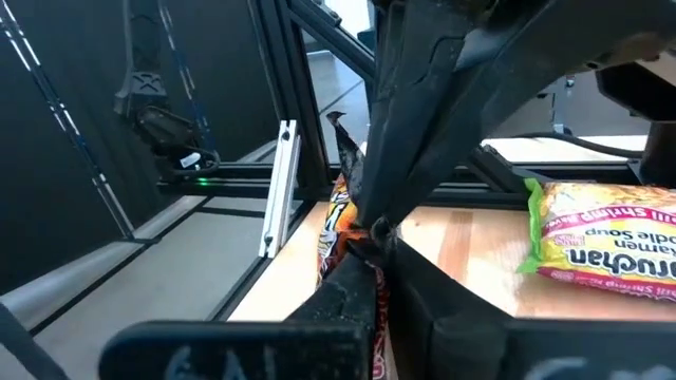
The z-distance from the camera to point (x=48, y=287) is 66 inches.
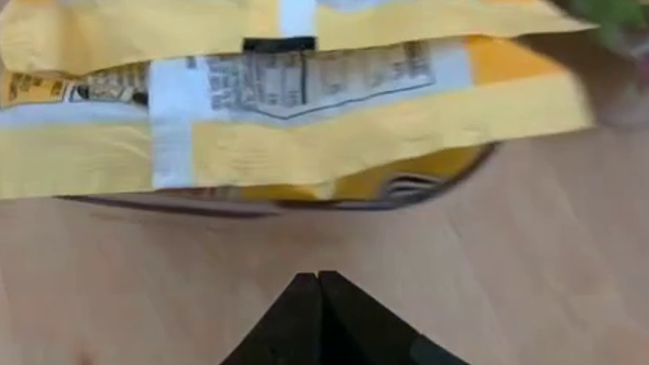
The z-distance from the camera to point (x=622, y=23) is 7 inches.
